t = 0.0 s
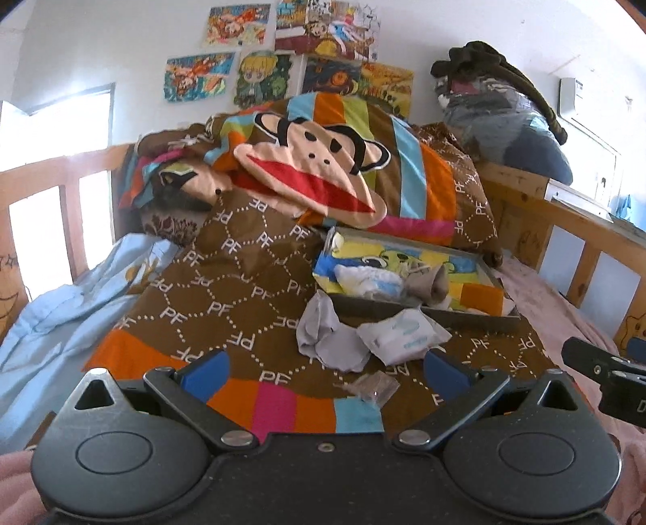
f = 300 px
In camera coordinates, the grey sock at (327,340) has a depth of 15 inches.
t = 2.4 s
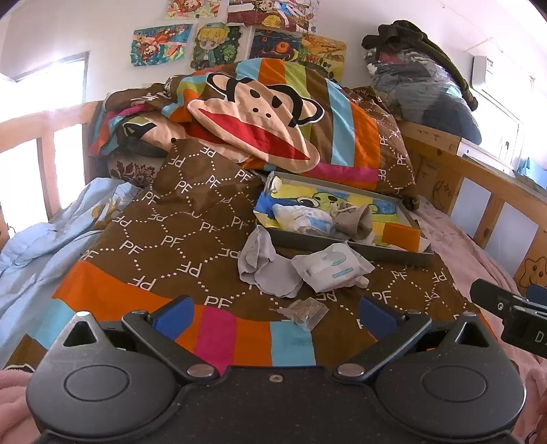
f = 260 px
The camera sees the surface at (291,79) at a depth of 28 inches.
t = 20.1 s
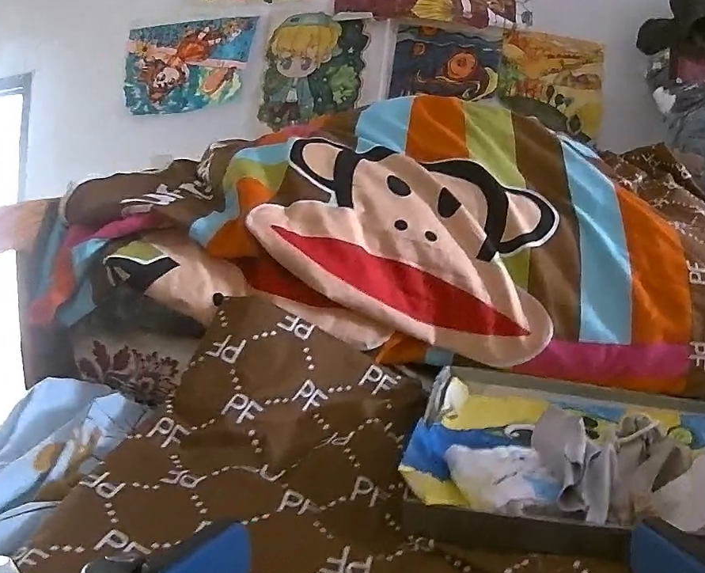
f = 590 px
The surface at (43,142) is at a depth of 60 inches.
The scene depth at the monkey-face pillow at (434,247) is 26 inches.
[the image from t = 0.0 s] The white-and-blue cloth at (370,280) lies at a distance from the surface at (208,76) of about 54 inches.
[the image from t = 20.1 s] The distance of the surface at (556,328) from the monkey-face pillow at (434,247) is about 6 inches.
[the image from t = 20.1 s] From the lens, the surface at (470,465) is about 18 inches away.
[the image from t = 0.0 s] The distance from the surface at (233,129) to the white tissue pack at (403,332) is 23 inches.
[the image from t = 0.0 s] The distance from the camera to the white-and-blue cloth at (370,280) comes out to 18 inches.
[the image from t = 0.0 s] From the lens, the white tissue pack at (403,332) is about 15 inches away.
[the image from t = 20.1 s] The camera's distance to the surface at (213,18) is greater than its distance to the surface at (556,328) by 32 inches.
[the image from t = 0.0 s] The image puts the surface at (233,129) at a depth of 24 inches.
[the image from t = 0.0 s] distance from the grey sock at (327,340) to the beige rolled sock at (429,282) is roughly 7 inches
